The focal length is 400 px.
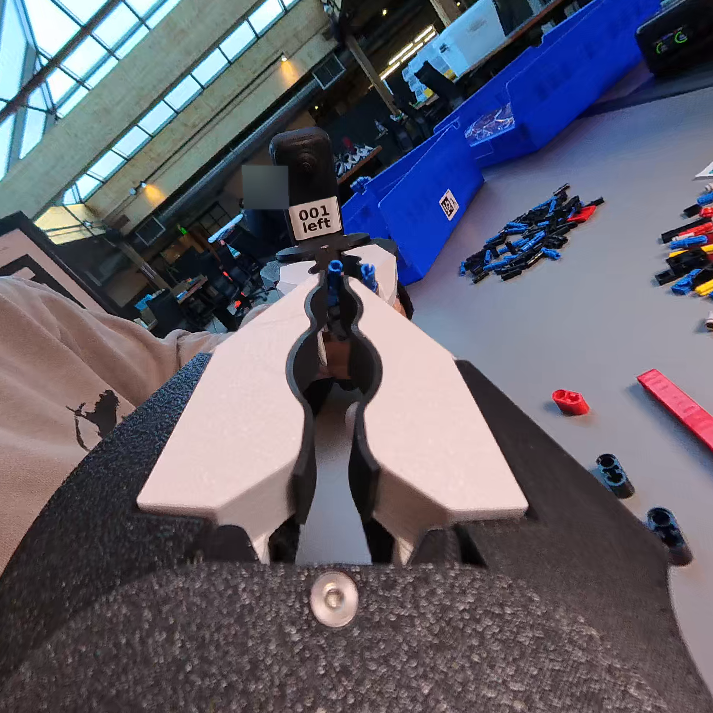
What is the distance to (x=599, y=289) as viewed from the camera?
26.2cm

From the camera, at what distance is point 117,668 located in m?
0.046

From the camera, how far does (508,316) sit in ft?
0.999

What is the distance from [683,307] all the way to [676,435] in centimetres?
8.0

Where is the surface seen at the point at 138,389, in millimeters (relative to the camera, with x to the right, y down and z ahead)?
(-216, 29, 393)

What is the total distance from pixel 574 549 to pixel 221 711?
5.0 cm

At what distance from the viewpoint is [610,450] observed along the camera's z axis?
182 mm

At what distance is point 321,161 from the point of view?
0.280 metres

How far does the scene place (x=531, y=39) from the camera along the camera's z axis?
10.398 ft

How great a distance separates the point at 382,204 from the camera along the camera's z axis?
426mm

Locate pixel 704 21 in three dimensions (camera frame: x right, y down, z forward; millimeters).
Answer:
(378, -368, 422)

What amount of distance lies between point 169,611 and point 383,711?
0.026 meters

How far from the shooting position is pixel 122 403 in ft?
1.147

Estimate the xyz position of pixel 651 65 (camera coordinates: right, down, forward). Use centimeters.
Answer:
(35.7, -35.6, 47.3)

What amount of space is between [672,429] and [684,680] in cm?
14.8

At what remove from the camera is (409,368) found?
0.094 meters

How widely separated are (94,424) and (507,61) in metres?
3.947

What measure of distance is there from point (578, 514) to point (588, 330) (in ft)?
0.670
